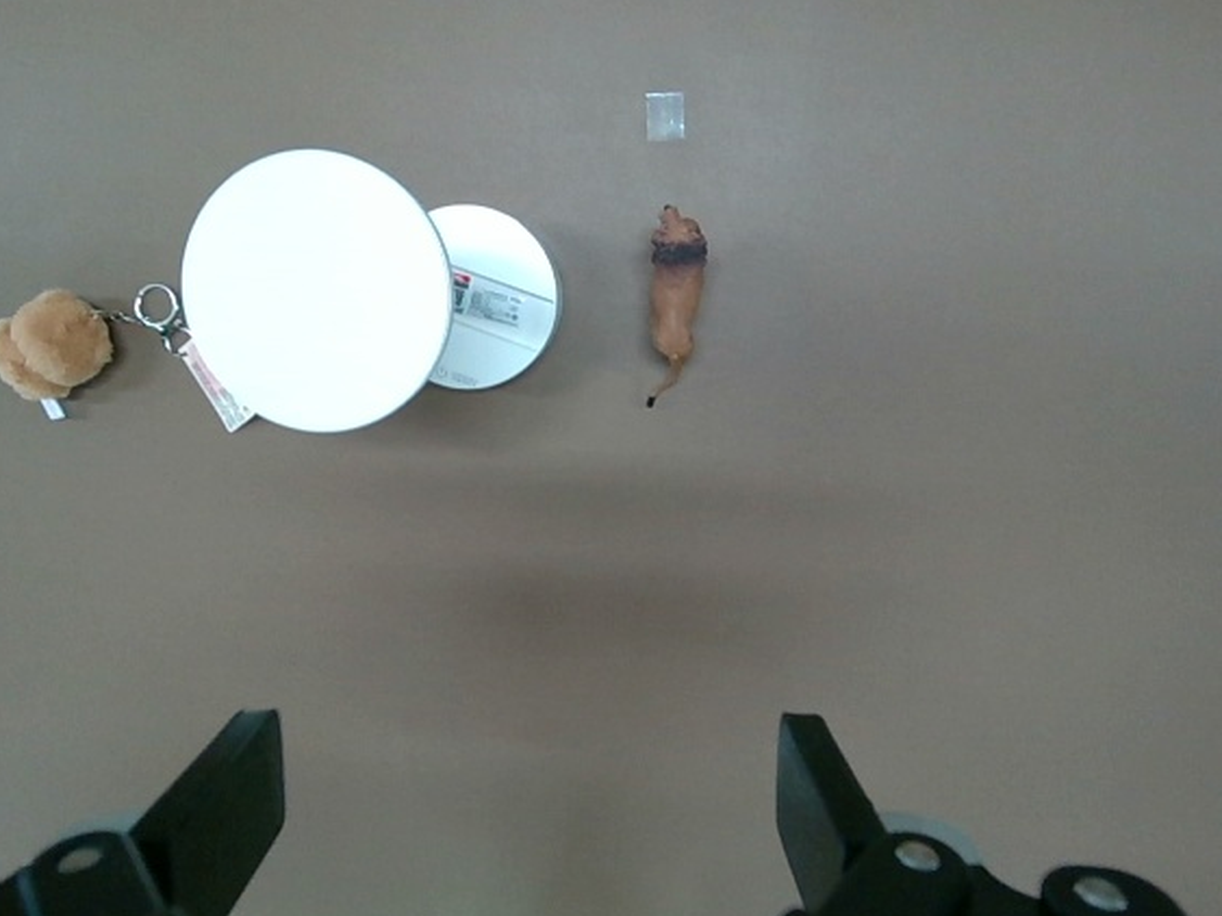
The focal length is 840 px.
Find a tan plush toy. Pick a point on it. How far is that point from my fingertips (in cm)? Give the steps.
Where the fingertips would meet: pixel (533, 733), depth ≈ 16.4 cm
Tan plush toy: pixel (51, 346), depth ≈ 54.8 cm
Ahead = object depth - fingertip depth = 54.8 - 16.4 = 38.4 cm
Right of the fingertips ≈ -34.1 cm
Down from the fingertips ≈ -10.8 cm
Straight-line distance = √(ahead² + right² + down²) = √(38.4² + (-34.1)² + (-10.8)²) = 52.5 cm
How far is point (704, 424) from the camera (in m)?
0.572
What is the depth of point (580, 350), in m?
0.570
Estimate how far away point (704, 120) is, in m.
0.543
